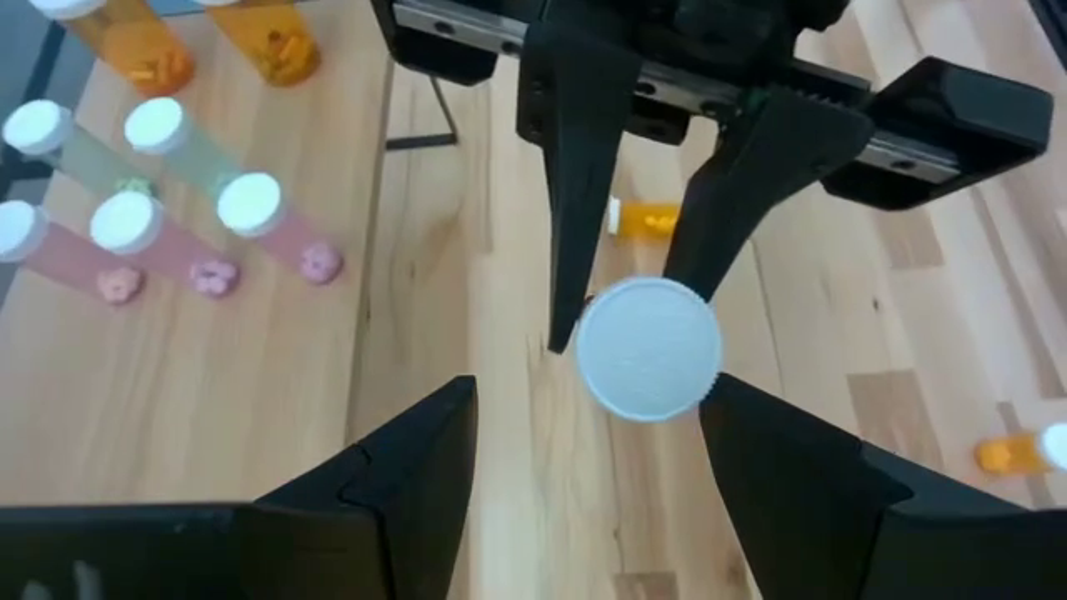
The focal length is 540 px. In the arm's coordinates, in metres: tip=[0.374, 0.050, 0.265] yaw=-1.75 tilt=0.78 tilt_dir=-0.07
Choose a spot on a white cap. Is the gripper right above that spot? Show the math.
White cap: pixel (651, 339)
Where the gripper would land: (588, 399)
Offset right in the picture ≈ 0.012 m
Offset up in the picture ≈ 0.005 m
Picture right, in the arm's axes = (cos(yaw), sin(yaw)) = (cos(-1.75), sin(-1.75)) = (-0.178, -0.984)
Picture up, in the arm's axes = (-sin(yaw), cos(yaw)) = (0.984, -0.178)
Move = offset right × picture right + offset up × picture up = 0.012 × (-0.178, -0.984) + 0.005 × (0.984, -0.178) = (0.003, -0.013) m
Goal = tip + move = (0.374, 0.050) + (0.003, -0.013) = (0.377, 0.037) m
Length of the move = √(0.003² + (-0.013)²) = 0.013 m
Lined up (within 0.02 m)? 0.013 < 0.02, so yes
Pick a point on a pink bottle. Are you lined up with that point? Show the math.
Pink bottle: pixel (42, 244)
Where the gripper would land: (588, 399)
Offset right in the picture ≈ -0.228 m
Offset up in the picture ≈ 0.091 m
Picture right, in the arm's axes = (cos(yaw), sin(yaw)) = (cos(-1.75), sin(-1.75)) = (-0.178, -0.984)
Picture up, in the arm's axes = (-sin(yaw), cos(yaw)) = (0.984, -0.178)
Move = offset right × picture right + offset up × picture up = -0.228 × (-0.178, -0.984) + 0.091 × (0.984, -0.178) = (0.130, 0.208) m
Goal = tip + move = (0.374, 0.050) + (0.130, 0.208) = (0.504, 0.258) m
Length of the move = √(0.130² + 0.208²) = 0.245 m
Lined up (within 0.02 m)? 0.245 ≥ 0.02, so no
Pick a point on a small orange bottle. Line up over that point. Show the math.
Small orange bottle: pixel (260, 24)
Where the gripper would land: (588, 399)
Offset right in the picture ≈ -0.165 m
Offset up in the picture ≈ 0.224 m
Picture right, in the arm's axes = (cos(yaw), sin(yaw)) = (cos(-1.75), sin(-1.75)) = (-0.178, -0.984)
Picture up, in the arm's axes = (-sin(yaw), cos(yaw)) = (0.984, -0.178)
Move = offset right × picture right + offset up × picture up = -0.165 × (-0.178, -0.984) + 0.224 × (0.984, -0.178) = (0.250, 0.122) m
Goal = tip + move = (0.374, 0.050) + (0.250, 0.122) = (0.624, 0.172) m
Length of the move = √(0.250² + 0.122²) = 0.278 m
Lined up already (within 0.02 m)? 0.278 ≥ 0.02, so no
